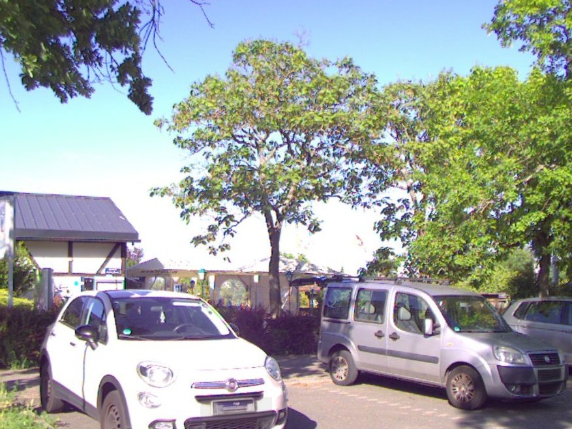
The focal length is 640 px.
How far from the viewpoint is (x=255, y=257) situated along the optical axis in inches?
959

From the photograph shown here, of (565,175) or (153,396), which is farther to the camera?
(565,175)

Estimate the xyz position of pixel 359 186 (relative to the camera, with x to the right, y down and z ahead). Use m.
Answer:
(2.09, -0.77, 19.27)

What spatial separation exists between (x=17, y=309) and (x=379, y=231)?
12268mm

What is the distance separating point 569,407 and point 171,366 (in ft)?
20.2

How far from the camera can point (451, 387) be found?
9389 mm

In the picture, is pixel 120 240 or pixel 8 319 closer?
pixel 8 319

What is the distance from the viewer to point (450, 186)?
574 inches

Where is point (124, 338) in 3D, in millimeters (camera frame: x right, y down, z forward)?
(-1624, 1185, 6257)

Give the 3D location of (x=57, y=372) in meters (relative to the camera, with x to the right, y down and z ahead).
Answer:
(-2.66, 1.75, 7.13)

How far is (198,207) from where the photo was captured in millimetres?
17974

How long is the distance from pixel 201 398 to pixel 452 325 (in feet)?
16.8

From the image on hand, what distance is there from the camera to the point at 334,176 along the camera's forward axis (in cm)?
1836

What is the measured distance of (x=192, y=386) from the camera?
18.2ft

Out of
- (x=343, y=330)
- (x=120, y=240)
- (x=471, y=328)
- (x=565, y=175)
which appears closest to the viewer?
(x=471, y=328)

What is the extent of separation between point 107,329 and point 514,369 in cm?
560

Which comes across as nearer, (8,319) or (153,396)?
(153,396)

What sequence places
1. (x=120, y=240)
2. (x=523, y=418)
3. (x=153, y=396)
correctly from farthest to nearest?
(x=120, y=240) → (x=523, y=418) → (x=153, y=396)

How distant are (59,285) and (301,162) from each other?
7663mm

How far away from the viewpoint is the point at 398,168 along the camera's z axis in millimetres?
19485

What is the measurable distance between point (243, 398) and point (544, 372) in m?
5.31

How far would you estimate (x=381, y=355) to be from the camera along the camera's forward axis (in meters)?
10.5

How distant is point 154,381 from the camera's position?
5.68 m
